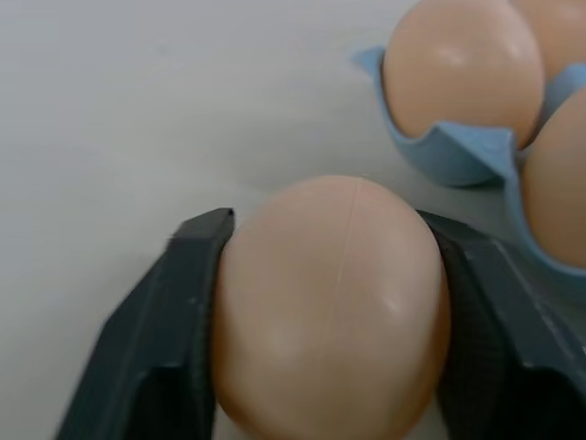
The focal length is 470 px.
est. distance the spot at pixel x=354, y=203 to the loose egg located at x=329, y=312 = 0.8 inches.
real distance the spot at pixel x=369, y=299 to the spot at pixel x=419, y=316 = 0.3 inches.
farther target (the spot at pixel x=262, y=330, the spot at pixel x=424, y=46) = The spot at pixel x=424, y=46.
